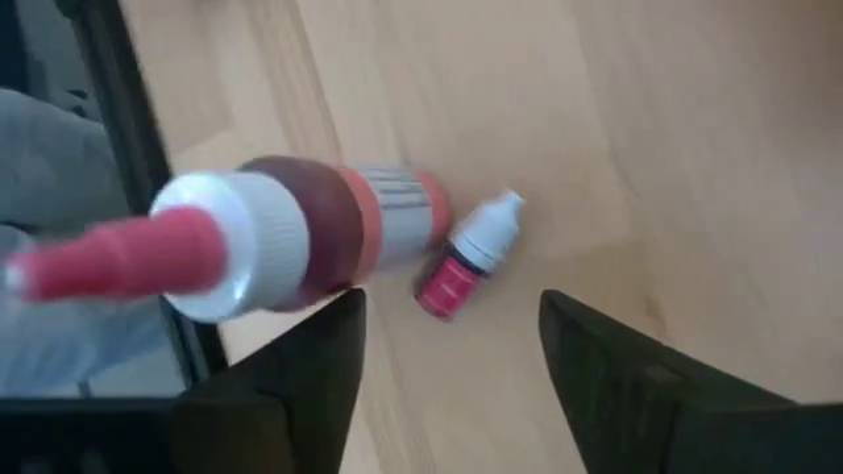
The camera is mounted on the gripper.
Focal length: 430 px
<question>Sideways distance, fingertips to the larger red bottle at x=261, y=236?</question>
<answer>The side offset from the fingertips to the larger red bottle at x=261, y=236 works out to 4 centimetres to the left.</answer>
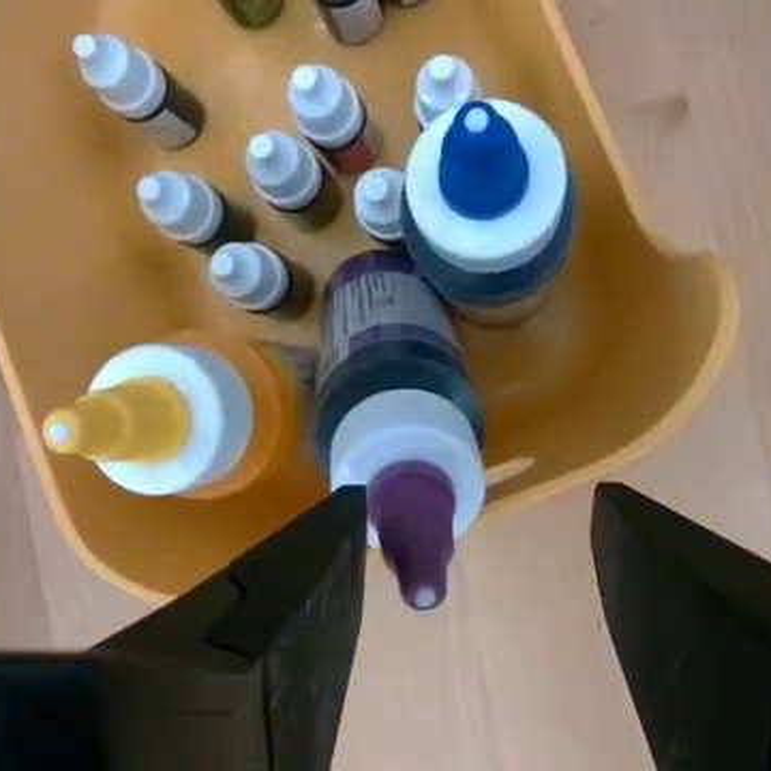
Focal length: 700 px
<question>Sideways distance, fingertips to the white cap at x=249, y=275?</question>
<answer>The side offset from the fingertips to the white cap at x=249, y=275 works out to 6 centimetres to the left.</answer>
